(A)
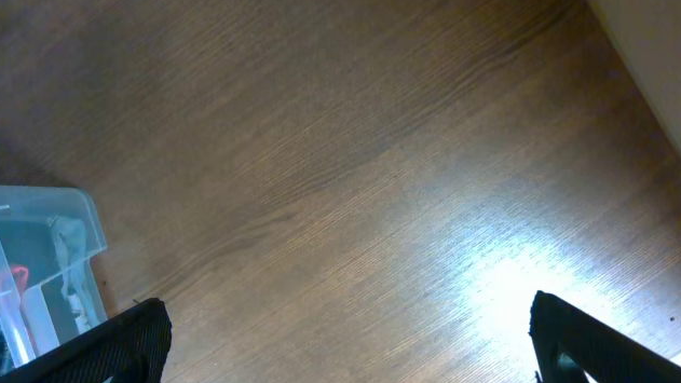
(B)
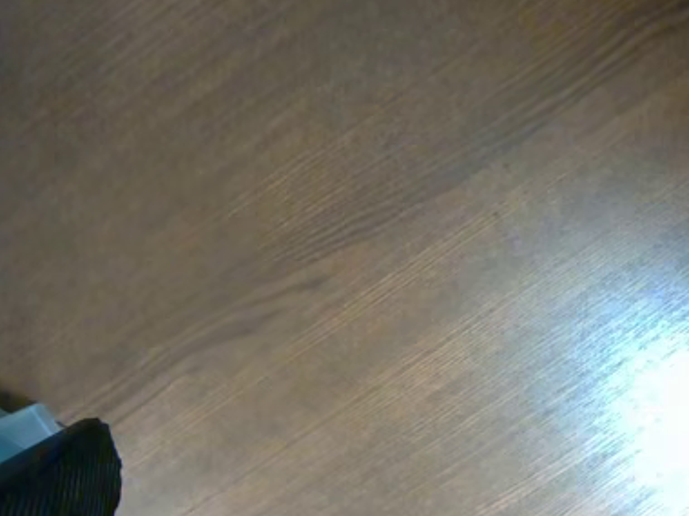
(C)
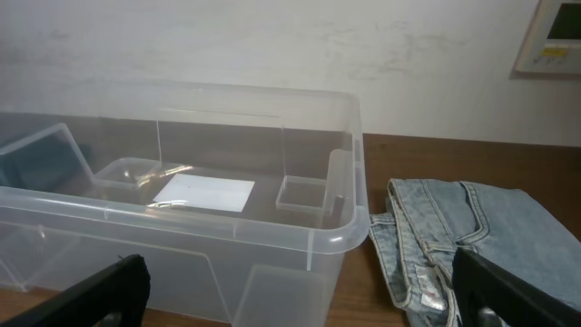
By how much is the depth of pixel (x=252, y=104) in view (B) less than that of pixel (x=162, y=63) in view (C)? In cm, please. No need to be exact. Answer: 23 cm
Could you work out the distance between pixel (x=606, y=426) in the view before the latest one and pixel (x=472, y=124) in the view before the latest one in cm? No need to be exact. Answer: 21 cm
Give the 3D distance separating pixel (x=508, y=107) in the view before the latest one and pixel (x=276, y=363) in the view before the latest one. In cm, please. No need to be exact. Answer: 21 cm
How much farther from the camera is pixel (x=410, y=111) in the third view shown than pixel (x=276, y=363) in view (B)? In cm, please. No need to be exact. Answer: 21 cm
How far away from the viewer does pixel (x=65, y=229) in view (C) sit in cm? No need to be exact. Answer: 21 cm
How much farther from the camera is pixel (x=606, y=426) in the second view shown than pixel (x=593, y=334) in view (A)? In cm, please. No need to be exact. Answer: 30 cm
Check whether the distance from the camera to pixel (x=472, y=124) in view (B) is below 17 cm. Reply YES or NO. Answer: NO
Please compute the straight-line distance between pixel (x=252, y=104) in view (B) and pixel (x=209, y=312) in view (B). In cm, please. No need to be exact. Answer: 13 cm
